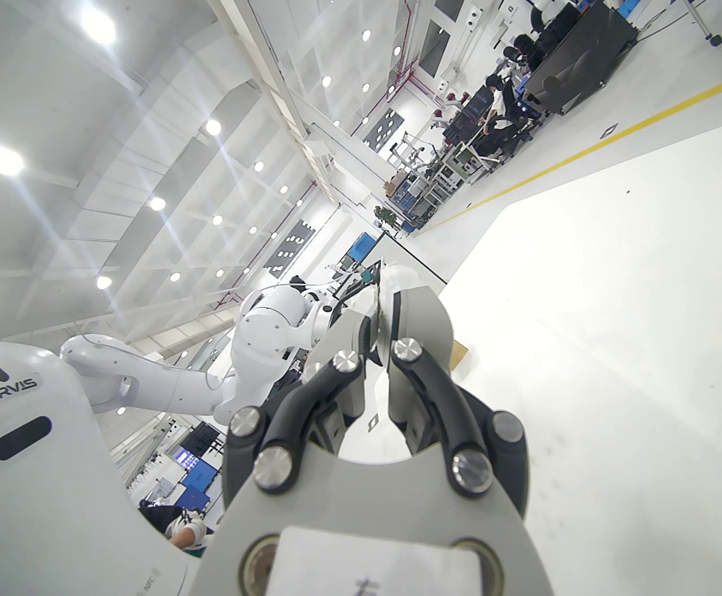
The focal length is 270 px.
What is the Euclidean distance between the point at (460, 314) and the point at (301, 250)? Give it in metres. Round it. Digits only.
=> 6.3
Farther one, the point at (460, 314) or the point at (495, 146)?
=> point at (495, 146)
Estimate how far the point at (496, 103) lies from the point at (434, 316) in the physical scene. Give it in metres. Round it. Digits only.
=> 4.9
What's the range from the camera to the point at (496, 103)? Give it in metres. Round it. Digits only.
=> 3.8
